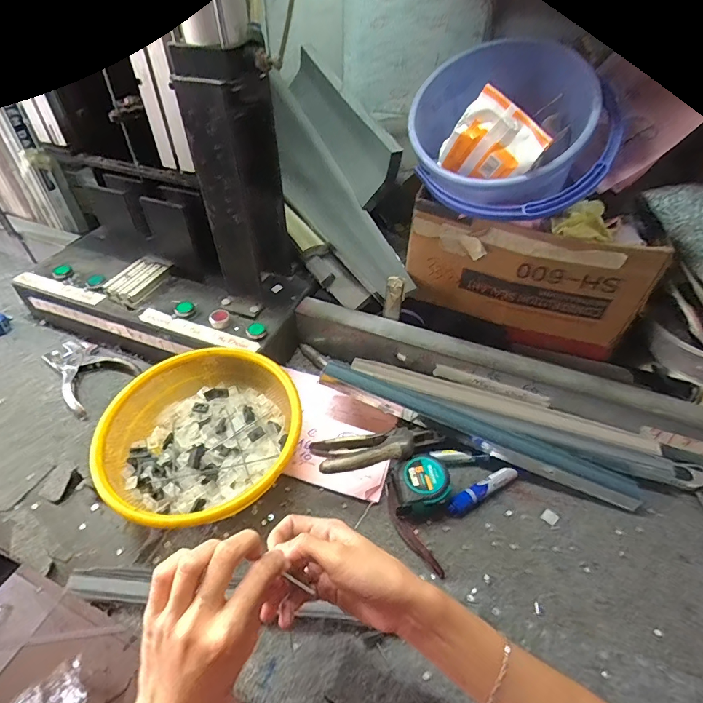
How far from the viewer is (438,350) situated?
589mm

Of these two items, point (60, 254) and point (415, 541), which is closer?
point (415, 541)

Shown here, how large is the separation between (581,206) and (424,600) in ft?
1.45

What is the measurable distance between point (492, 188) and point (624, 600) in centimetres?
46.1

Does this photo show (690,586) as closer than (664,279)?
Yes

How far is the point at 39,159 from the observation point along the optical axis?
0.69 m

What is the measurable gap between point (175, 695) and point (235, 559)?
0.08 m

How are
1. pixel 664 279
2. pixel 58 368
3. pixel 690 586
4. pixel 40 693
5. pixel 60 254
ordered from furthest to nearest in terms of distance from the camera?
pixel 40 693, pixel 60 254, pixel 58 368, pixel 664 279, pixel 690 586

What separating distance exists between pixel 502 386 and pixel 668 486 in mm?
226

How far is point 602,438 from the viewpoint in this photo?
1.797ft

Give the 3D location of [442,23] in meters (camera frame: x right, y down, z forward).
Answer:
(0.125, -0.450, 0.574)

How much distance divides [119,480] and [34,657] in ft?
3.70

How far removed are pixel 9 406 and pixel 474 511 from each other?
2.128 feet

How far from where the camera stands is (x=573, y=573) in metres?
0.45

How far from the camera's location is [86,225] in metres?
0.80

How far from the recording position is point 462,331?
2.183 ft

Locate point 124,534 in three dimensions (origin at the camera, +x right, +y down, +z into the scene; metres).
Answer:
(-0.261, 0.211, 0.481)

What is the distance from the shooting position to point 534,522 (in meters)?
0.49

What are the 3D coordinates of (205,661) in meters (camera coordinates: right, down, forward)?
(-0.081, 0.171, 0.231)

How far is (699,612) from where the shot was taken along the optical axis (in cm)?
42.7

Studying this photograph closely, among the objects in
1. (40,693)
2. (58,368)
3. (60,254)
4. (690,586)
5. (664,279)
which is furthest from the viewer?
(40,693)

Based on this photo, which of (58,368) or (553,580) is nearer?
(553,580)

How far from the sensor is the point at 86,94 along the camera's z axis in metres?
0.58
